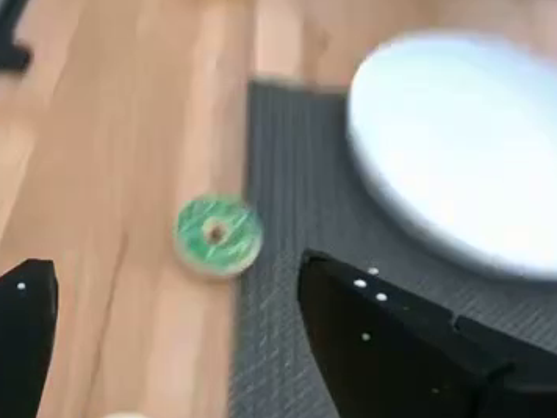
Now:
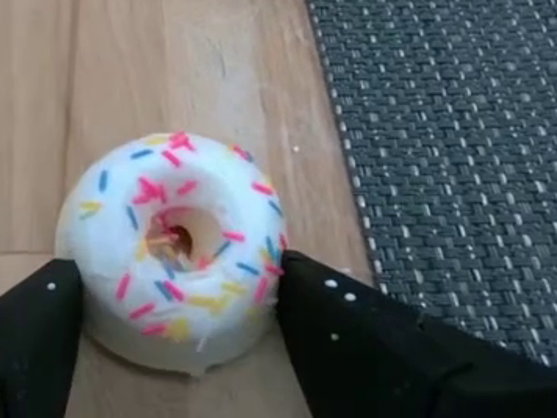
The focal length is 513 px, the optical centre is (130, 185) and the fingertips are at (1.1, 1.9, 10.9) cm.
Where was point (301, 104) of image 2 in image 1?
[216, 371]
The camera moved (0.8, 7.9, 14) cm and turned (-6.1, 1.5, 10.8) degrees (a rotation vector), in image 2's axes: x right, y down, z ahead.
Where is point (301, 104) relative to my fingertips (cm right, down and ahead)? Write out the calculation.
Match in image 1: (216, 371)
Lens distortion: small
Without the rotation = (216, 371) rotated by (6.1, -1.5, -10.8) degrees = (227, 294)
Parallax in y = 294 - 104 = 190 px
Pixels from centre = 294 - 185 = 109 px
Depth = (focal length · move down - pixels from centre · move ahead) / parallax = (513 · 7.9 - 109 · 14) / 190 = (4052.7 - 1526) / 190 = 2526.7 / 190 = 13.3 cm
Right of the camera = (x - centre x) · depth / focal length = (301 - 130) · 13.3 / 513 = 4.4 cm
Down from the camera = (y - centre y) · depth / focal length = (104 - 185) · 13.3 / 513 = -2.1 cm
From the fingertips = (right, down, depth) - fingertips = (4.4, -2.1, 13.3) - (1.1, 1.9, 10.9) = (3.3, -4.0, 2.4) cm
Between the fingers? no
